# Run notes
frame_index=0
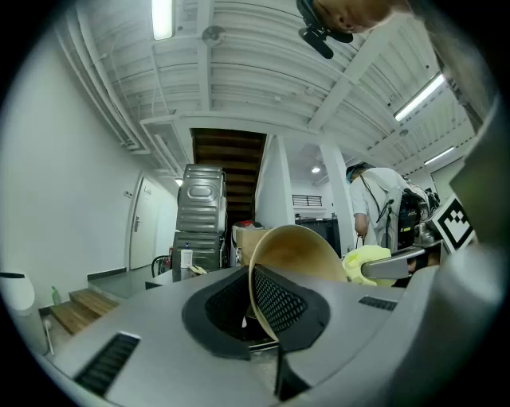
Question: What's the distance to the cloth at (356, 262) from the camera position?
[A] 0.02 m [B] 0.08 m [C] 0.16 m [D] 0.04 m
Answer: C

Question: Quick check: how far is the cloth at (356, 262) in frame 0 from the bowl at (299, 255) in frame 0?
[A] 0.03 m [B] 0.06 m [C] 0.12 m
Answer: C

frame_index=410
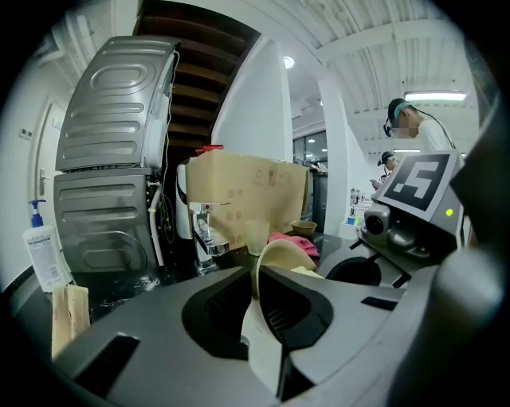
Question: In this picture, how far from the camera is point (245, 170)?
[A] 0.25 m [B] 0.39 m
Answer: B

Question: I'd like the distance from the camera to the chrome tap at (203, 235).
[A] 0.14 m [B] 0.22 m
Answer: B

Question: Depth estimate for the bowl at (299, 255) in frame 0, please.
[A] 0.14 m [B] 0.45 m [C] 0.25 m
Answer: A

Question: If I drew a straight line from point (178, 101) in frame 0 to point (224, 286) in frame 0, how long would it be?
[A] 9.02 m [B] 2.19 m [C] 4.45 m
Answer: B

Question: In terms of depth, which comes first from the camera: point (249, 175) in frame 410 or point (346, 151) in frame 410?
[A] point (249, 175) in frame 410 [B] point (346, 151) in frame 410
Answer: A

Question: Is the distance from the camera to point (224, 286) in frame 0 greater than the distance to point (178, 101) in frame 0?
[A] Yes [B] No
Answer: B

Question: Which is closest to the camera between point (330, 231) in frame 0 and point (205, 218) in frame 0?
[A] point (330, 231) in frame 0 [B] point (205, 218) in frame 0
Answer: B

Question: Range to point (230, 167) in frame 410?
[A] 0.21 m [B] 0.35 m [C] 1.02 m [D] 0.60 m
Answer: B

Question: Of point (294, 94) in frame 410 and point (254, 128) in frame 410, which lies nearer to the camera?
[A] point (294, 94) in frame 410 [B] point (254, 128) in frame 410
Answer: B

